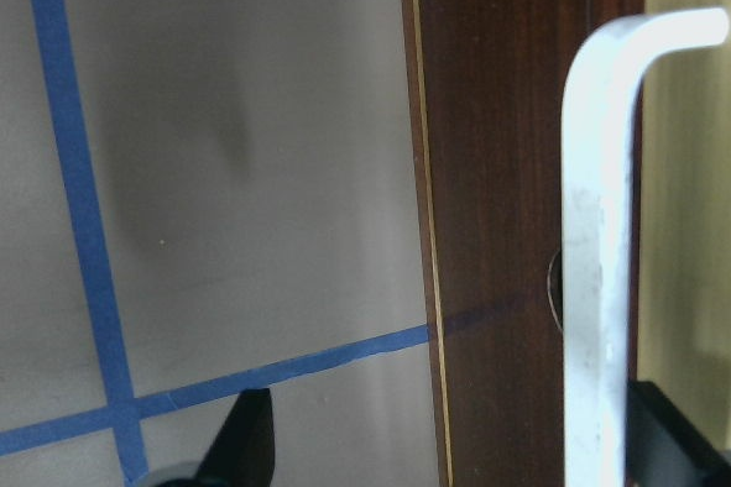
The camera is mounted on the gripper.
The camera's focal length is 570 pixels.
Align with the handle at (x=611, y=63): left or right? Right.
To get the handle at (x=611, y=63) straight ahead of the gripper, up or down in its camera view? Up.
